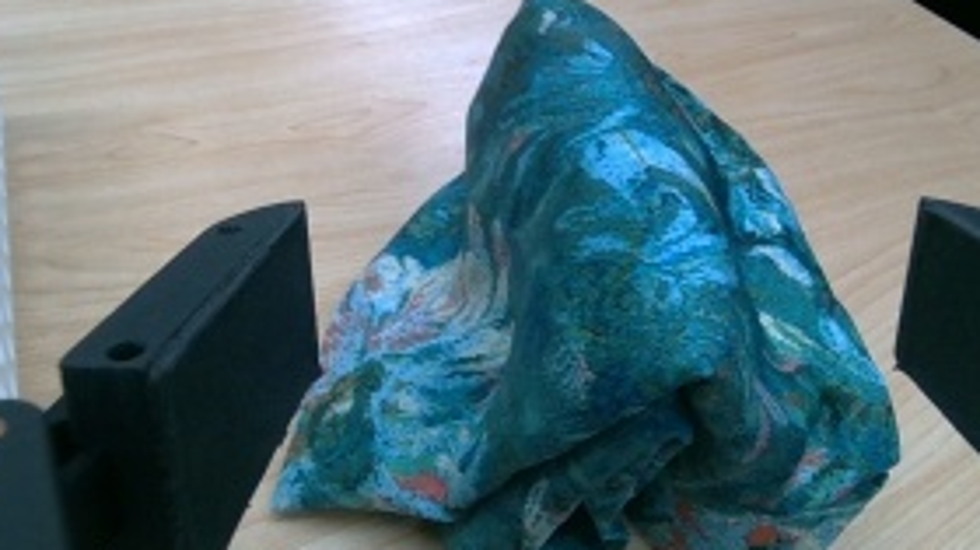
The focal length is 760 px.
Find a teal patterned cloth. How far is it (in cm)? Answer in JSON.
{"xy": [600, 380], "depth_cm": 13.5}
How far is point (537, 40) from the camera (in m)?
0.200
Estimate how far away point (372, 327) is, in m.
0.211
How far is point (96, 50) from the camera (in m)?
0.334
